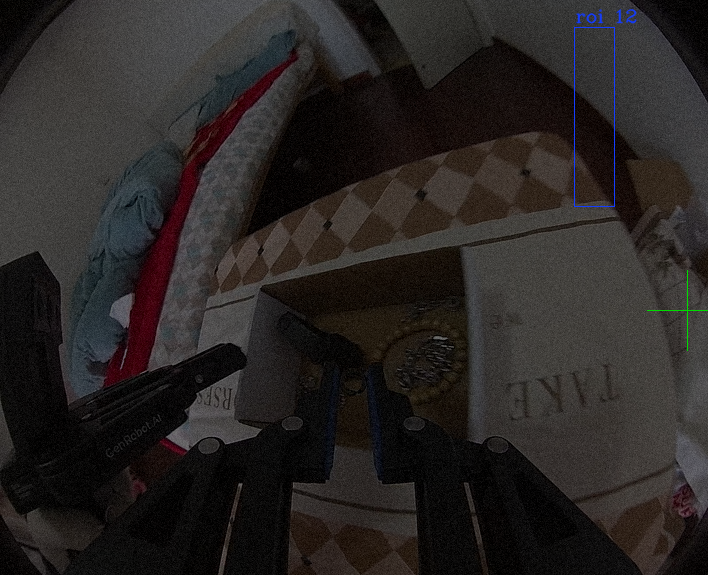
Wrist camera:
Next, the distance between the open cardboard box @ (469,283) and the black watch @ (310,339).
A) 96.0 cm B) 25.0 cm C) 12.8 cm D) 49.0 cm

C)

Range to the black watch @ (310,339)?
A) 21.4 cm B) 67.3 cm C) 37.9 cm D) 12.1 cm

A)

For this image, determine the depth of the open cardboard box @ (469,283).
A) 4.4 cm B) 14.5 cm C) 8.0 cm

B)

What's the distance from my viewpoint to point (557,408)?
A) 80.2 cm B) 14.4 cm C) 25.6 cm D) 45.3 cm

B)

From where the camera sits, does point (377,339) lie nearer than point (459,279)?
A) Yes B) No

B)

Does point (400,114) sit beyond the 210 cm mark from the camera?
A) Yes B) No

B)

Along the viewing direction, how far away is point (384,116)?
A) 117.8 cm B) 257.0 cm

A)

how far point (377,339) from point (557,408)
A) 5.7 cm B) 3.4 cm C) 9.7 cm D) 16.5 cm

D)

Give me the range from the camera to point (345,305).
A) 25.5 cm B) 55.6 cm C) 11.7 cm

A)

